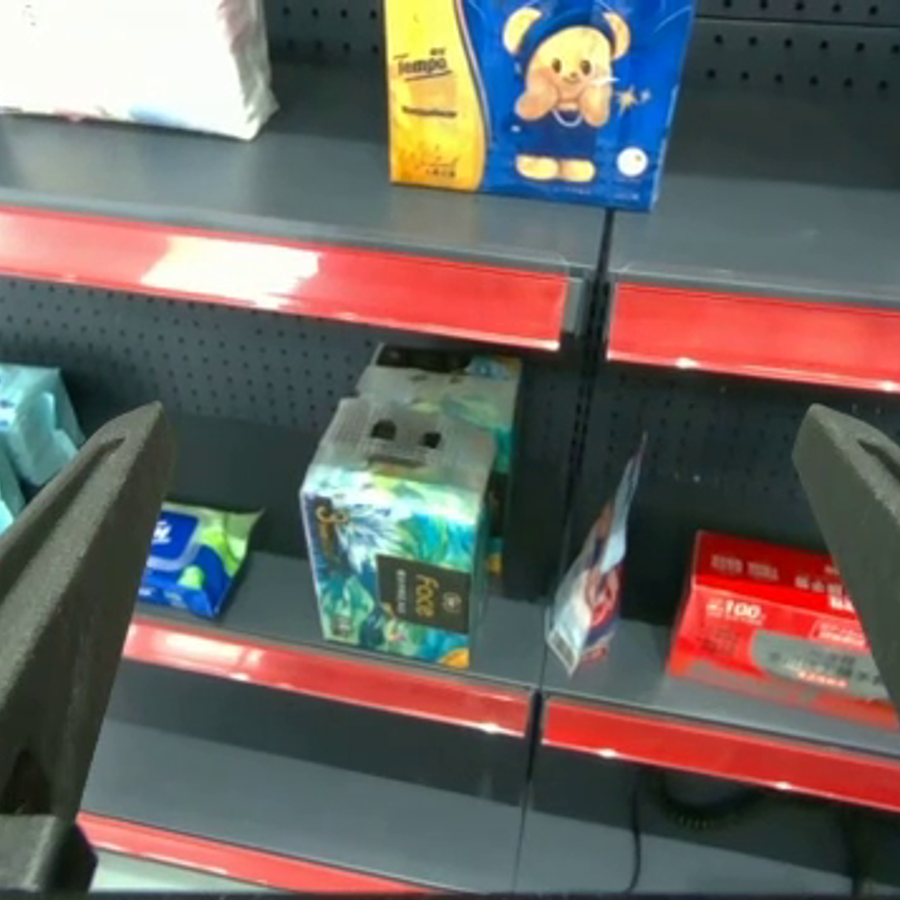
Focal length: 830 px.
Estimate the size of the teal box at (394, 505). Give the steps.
True size ≈ 21.2 cm
Edge pixels: (384, 651), (402, 405)
Size in the image = √((402 - 384)² + (651 - 405)²) = 247 px
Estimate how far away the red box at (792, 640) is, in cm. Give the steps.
True size ≈ 12.5 cm
Edge pixels: (779, 697), (813, 552)
Size in the image = √((813 - 779)² + (697 - 552)²) = 149 px
Depth = focal length × true size / size in the image = 830 × 12.5 / 149 = 69.6 cm
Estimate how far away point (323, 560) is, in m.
0.658
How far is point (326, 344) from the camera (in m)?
0.854
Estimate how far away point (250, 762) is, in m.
1.021
